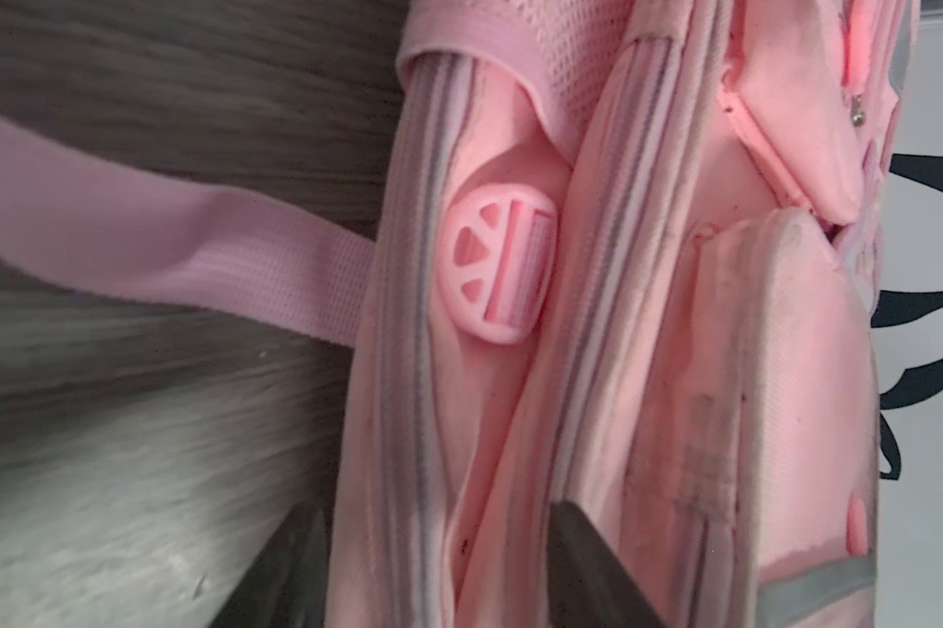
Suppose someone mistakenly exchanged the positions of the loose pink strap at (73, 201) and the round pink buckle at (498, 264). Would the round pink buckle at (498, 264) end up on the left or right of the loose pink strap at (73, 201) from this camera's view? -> left
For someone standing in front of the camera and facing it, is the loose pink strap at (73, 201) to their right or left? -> right
